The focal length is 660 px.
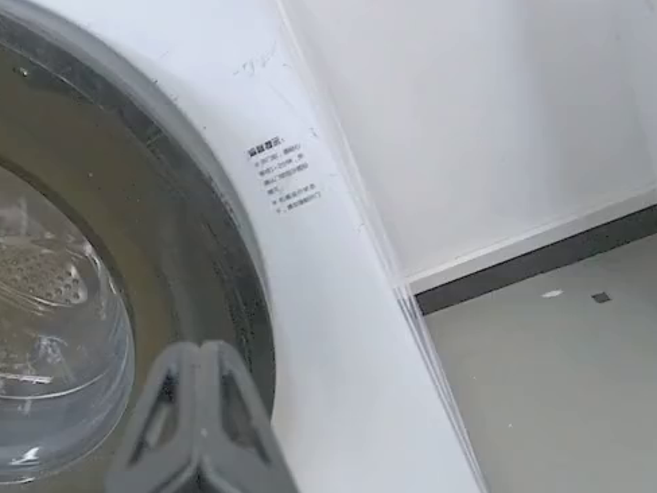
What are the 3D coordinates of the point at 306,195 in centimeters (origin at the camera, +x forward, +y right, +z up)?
(41.7, -1.5, 3.1)

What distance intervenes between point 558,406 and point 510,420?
5.4 cm

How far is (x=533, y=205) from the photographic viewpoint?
1.003m

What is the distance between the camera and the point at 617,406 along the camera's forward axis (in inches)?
31.29

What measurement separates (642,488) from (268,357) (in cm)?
47.8

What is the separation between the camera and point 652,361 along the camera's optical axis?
83.4cm

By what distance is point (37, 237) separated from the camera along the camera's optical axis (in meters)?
0.458

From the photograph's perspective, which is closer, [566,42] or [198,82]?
[198,82]

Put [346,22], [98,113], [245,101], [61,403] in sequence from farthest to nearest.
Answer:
[346,22] > [61,403] > [245,101] > [98,113]

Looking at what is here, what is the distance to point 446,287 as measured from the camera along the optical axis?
1049 millimetres

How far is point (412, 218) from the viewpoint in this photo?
39.43 inches

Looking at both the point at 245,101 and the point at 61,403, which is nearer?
the point at 245,101

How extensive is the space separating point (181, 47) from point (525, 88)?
64.8 centimetres

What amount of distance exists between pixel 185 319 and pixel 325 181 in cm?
12.0

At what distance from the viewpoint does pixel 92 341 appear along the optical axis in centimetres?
49.7

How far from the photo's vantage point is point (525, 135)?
0.959 meters

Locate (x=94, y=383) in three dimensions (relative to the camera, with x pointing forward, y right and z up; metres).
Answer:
(0.509, -0.188, -0.110)

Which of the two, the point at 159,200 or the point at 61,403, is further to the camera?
the point at 61,403

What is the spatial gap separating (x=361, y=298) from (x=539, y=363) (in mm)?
519

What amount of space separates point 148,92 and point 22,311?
9.16 inches

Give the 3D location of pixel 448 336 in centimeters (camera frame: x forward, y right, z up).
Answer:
(101.2, 17.1, -13.2)

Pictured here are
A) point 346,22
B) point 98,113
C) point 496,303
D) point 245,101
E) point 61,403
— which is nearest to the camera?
point 98,113

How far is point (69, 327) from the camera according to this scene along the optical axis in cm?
49.5
